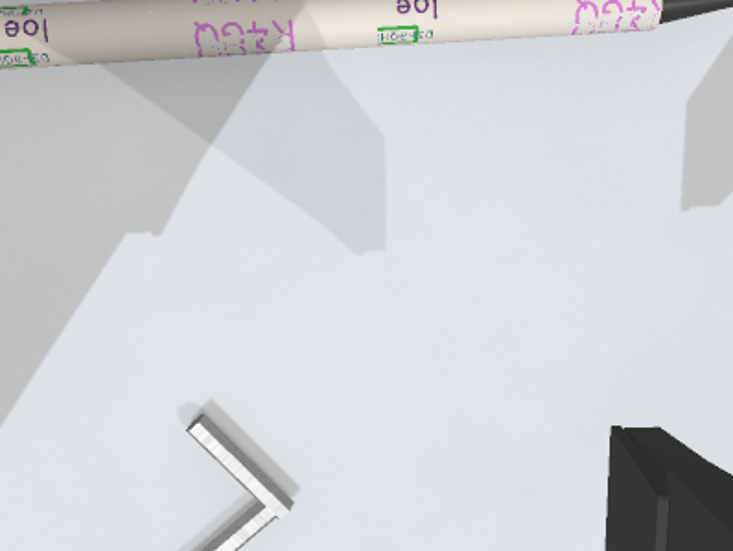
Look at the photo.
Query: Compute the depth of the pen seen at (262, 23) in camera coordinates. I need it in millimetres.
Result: That's 142 mm.
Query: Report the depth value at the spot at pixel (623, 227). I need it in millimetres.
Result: 161 mm, roughly.
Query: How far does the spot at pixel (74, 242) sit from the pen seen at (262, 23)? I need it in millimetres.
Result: Around 46 mm, point to point.
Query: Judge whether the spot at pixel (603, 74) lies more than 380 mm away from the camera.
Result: No.
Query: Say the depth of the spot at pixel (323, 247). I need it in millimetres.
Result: Roughly 159 mm from the viewpoint.
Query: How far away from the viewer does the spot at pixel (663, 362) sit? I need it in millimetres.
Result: Estimated at 167 mm.
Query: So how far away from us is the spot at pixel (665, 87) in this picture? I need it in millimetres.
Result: Roughly 156 mm.
